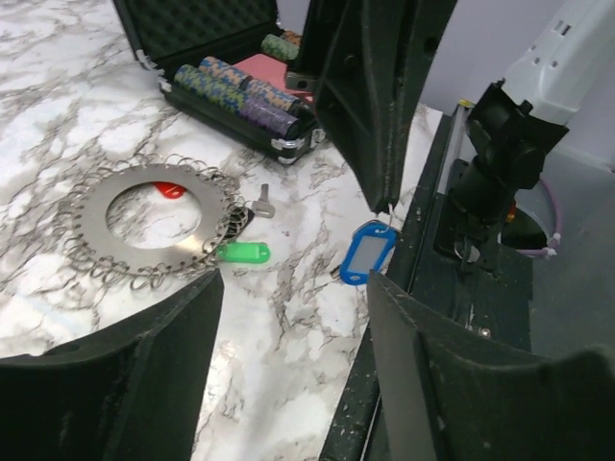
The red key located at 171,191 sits 387 mm from the camera.
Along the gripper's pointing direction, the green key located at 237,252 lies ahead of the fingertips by 131 mm.
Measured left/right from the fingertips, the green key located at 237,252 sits 61 mm left.
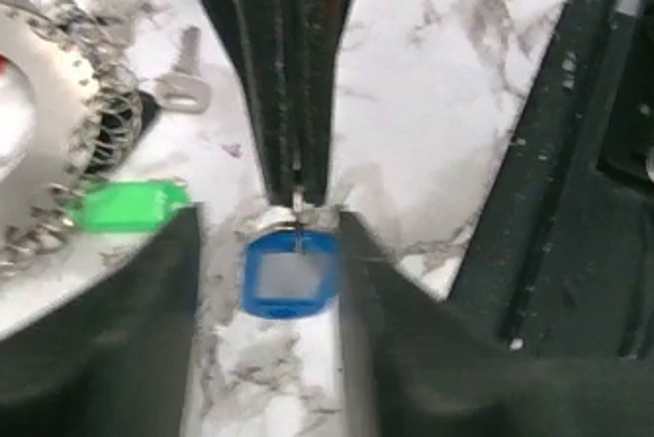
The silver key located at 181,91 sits 355 mm from the camera.
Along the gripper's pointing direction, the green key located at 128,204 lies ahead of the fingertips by 97 mm.
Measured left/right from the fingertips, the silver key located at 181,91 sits 49 mm left.
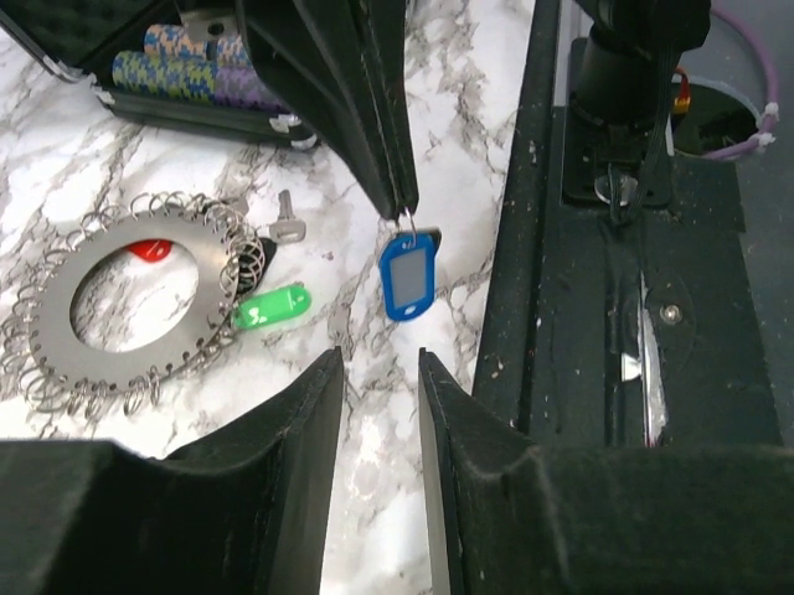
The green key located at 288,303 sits 303 mm from the camera.
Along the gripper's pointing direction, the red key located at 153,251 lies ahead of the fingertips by 165 mm.
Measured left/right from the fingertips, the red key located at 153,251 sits 168 mm left.
